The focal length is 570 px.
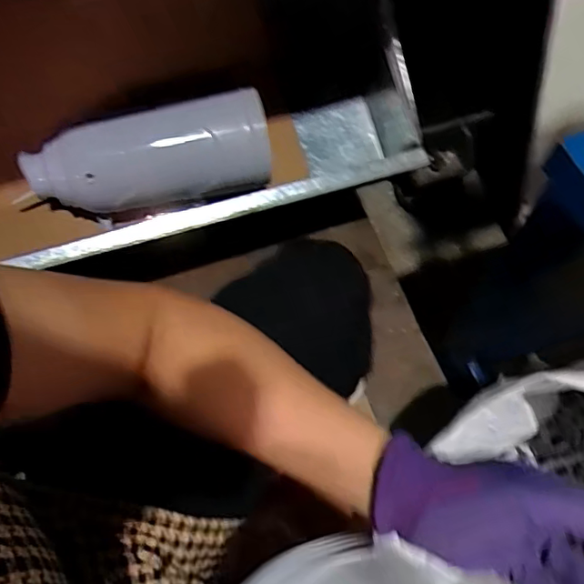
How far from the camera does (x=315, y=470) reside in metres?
0.398

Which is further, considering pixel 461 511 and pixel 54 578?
pixel 461 511

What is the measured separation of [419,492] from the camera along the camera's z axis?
1.146 feet

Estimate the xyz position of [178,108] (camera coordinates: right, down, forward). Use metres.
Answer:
(-0.157, -0.255, 0.786)

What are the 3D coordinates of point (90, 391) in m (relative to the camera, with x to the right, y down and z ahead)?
(-0.140, 0.069, 0.392)

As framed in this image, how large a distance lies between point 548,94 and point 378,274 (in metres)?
0.481

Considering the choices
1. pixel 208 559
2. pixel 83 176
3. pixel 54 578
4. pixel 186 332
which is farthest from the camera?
pixel 83 176

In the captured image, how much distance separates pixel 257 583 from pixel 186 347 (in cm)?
15.8

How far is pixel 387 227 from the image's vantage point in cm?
127.2

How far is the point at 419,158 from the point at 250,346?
1.823ft

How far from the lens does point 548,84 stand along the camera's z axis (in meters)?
1.049

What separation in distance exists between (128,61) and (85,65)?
0.067m

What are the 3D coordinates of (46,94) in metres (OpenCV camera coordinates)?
(-0.416, -0.336, 0.958)

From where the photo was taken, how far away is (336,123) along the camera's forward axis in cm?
100.0

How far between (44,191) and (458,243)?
0.874 metres

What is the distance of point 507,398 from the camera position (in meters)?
0.614

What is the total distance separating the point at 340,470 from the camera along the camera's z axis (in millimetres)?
394

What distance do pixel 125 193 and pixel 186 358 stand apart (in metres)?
0.468

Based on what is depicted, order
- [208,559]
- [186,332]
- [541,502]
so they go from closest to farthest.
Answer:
[541,502] → [186,332] → [208,559]

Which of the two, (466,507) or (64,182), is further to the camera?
(64,182)

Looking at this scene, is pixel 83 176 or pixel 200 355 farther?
pixel 83 176

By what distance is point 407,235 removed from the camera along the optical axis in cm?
127.4

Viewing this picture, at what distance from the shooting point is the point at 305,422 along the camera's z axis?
1.287 ft
